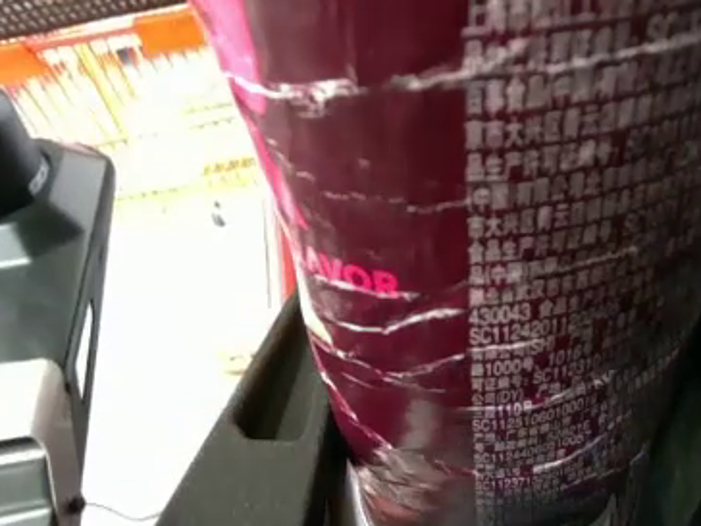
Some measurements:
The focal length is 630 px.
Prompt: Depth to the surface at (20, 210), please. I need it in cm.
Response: 44.4 cm.

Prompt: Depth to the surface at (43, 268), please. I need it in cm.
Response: 42.6 cm.

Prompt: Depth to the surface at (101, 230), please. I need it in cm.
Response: 45.4 cm.

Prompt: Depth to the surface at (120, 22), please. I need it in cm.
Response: 68.4 cm.

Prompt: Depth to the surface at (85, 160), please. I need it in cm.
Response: 48.4 cm.

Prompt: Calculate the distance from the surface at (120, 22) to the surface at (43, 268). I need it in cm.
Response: 35.9 cm.

